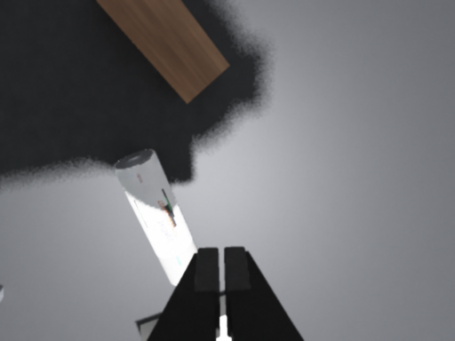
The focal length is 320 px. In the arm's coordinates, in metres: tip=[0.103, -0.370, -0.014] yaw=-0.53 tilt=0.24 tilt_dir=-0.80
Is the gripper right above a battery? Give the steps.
Battery: at (156, 210)
Going straight down, the gripper lands at: (195, 200)
Offset right in the image ≈ -0.019 m
Offset up in the image ≈ 0.006 m (as if seen from straight overhead; perspective puts the point's pixel below the landing spot)
Image right, in the arm's axes = (cos(yaw), sin(yaw)) = (cos(-0.53), sin(-0.53)) = (0.863, -0.506)
Image up, in the arm's axes = (-sin(yaw), cos(yaw)) = (0.506, 0.863)
Move = offset right · image right + offset up · image up = -0.019 · (0.863, -0.506) + 0.006 · (0.506, 0.863) = (-0.013, 0.015) m
Target = tip + move = (0.103, -0.370) + (-0.013, 0.015) = (0.090, -0.355) m
Distance to move = √((-0.013)² + 0.015²) = 0.01985 m
Lined up (within 0.02 m)? 0.01985 < 0.02, so yes
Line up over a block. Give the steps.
Block: at (170, 42)
Going straight down, the gripper lands at: (195, 200)
Offset right in the image ≈ -0.008 m
Offset up in the image ≈ 0.073 m
Image right, in the arm's axes = (cos(yaw), sin(yaw)) = (cos(-0.53), sin(-0.53)) = (0.863, -0.506)
Image up, in the arm's axes = (-sin(yaw), cos(yaw)) = (0.506, 0.863)
Move = offset right · image right + offset up · image up = -0.008 · (0.863, -0.506) + 0.073 · (0.506, 0.863) = (0.030, 0.067) m
Target = tip + move = (0.103, -0.370) + (0.030, 0.067) = (0.133, -0.303) m
Distance to move = √(0.030² + 0.067²) = 0.073 m
Lined up before the move (within 0.02 m)? 0.073 ≥ 0.02, so no
